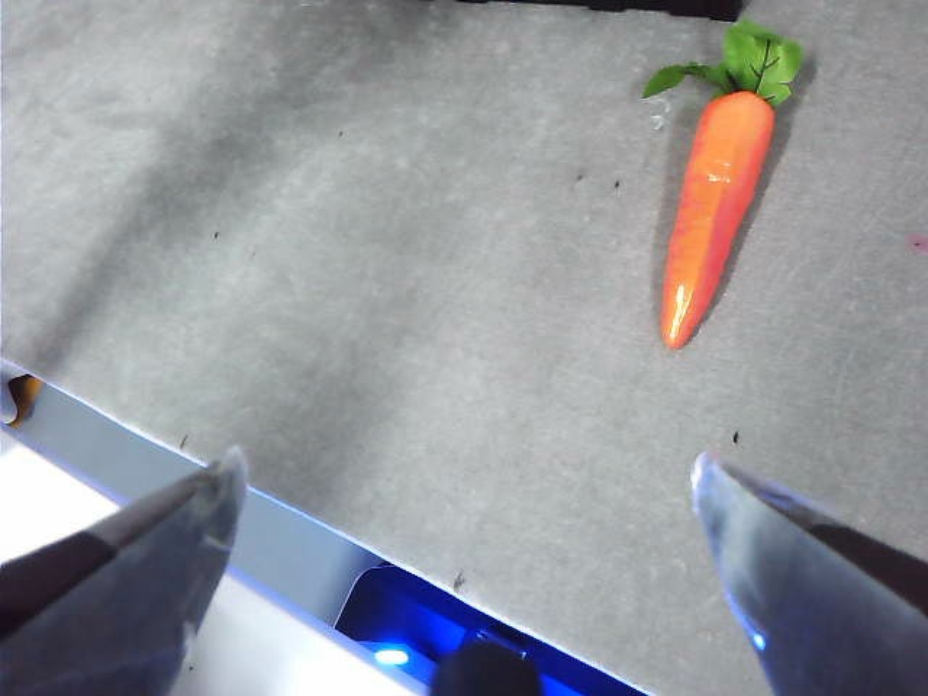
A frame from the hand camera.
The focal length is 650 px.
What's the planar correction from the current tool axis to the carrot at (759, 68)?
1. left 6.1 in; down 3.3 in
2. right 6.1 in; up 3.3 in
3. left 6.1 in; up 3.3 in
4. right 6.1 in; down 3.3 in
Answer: 2.
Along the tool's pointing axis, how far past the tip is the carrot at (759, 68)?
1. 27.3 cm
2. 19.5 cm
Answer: 1.
